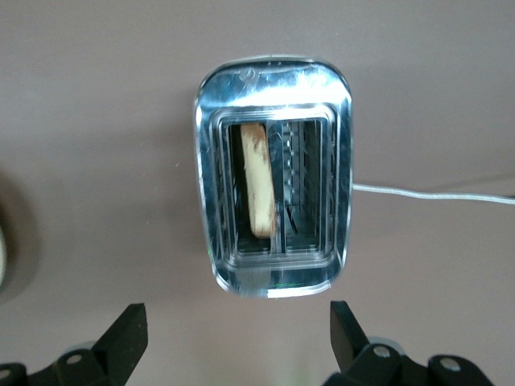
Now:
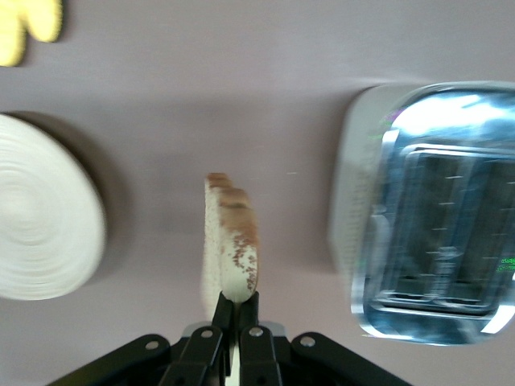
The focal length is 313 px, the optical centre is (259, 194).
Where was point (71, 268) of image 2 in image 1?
out of view
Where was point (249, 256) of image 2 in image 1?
moved
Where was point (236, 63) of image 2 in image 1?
[103, 68]
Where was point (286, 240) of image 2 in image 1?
[185, 226]
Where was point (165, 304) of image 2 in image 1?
[85, 307]
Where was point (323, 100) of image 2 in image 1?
[189, 93]
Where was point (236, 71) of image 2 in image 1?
[104, 75]
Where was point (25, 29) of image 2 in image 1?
out of view
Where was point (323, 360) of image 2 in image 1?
on the gripper
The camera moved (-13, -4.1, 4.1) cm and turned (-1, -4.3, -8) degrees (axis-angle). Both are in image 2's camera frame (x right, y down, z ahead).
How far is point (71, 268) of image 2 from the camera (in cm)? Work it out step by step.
In image 1: out of view, so can't triangulate
Depth by eye ~ 49.1 cm
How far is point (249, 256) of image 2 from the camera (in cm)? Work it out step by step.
In image 1: it moved, so can't triangulate
Depth by eye ~ 14.6 cm
